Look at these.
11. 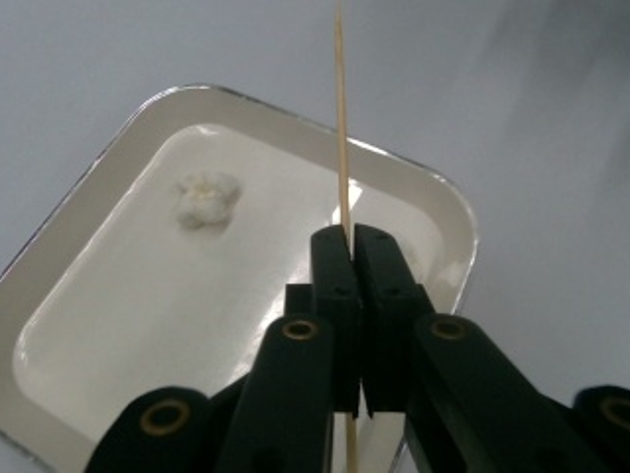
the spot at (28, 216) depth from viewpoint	0.183 m
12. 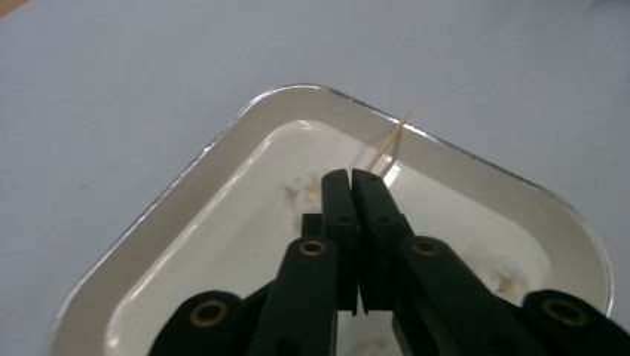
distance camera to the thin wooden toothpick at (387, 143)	0.143 m
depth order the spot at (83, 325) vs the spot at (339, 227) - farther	the spot at (83, 325)
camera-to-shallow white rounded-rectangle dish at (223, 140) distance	0.141 m
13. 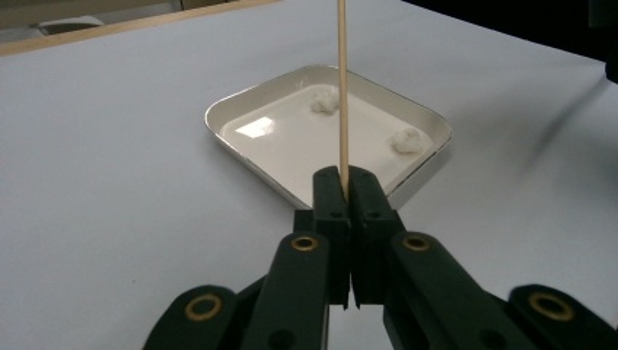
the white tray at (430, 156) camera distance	0.217 m
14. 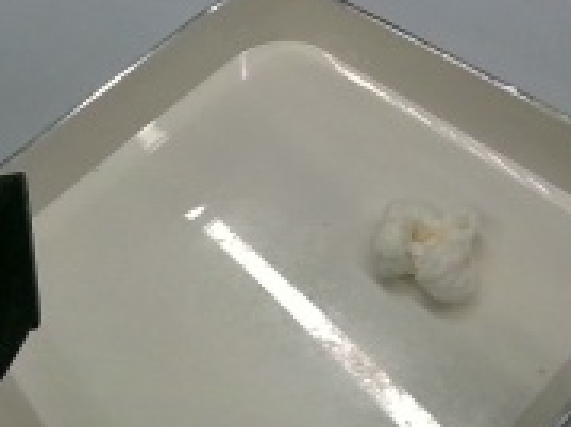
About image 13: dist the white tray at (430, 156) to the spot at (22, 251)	0.246 m
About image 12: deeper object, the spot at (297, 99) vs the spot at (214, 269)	the spot at (297, 99)
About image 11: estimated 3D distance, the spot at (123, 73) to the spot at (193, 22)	0.048 m
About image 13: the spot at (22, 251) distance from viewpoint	0.166 m
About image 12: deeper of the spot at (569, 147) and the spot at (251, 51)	the spot at (251, 51)
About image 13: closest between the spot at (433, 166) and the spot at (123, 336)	the spot at (123, 336)
